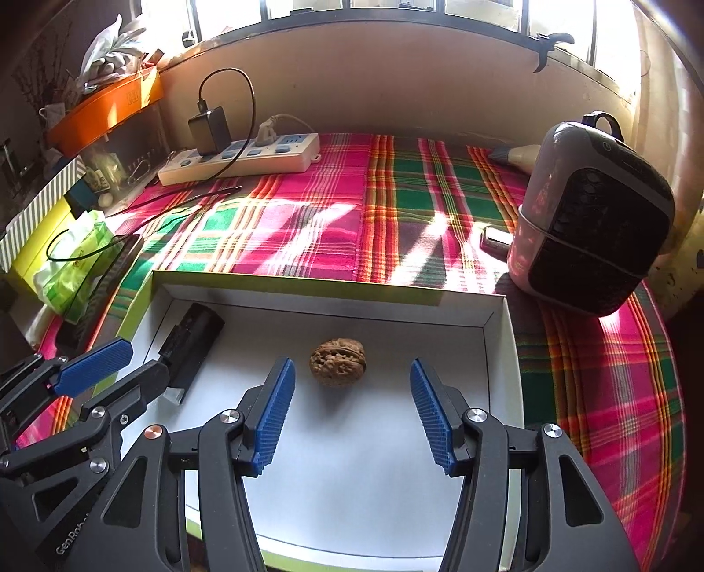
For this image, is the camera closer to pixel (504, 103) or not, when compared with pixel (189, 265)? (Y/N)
N
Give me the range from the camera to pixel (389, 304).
6.0 in
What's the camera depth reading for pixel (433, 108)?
13.2 in
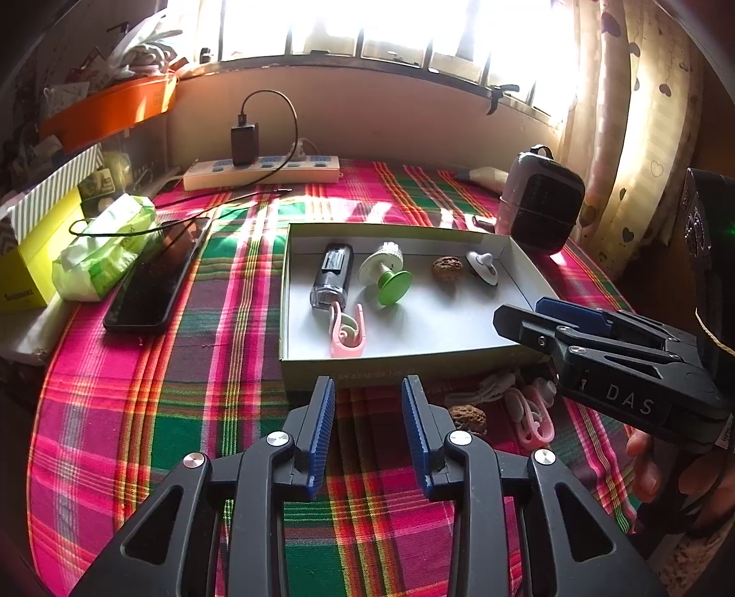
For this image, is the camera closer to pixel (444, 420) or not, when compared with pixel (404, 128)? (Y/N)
Y
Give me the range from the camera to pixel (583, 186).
10.4 in
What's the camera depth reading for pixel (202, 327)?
7.6 in
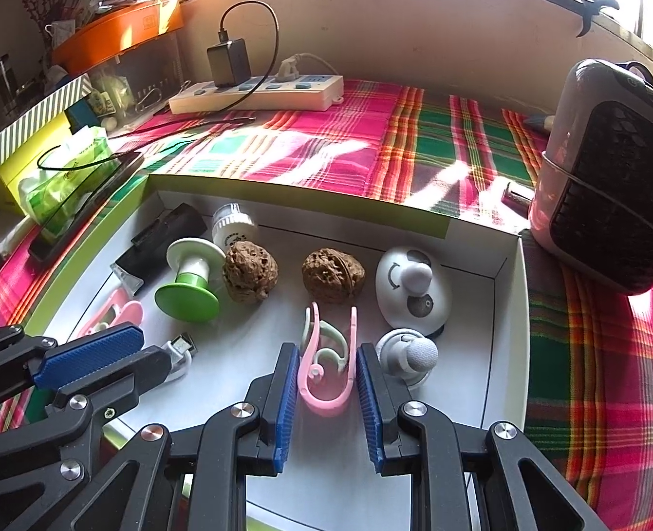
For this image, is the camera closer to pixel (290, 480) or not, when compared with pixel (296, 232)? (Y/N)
Y
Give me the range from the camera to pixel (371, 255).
6.4 in
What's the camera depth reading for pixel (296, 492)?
3.7 in
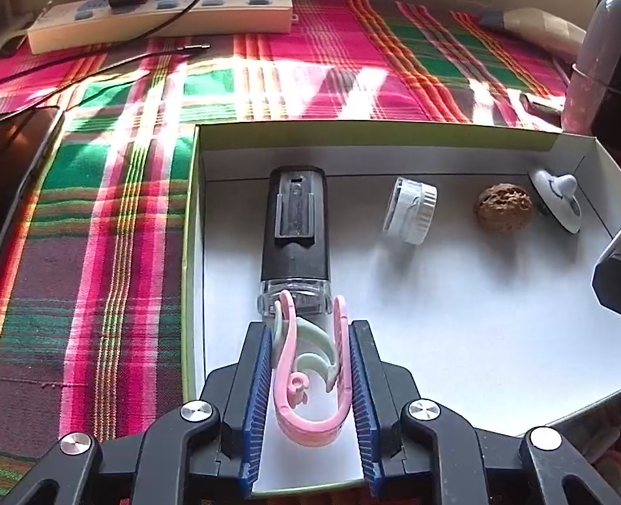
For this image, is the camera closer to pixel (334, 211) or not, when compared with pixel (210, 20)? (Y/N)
Y
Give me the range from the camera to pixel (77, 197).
7.0 in
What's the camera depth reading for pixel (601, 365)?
5.9 in
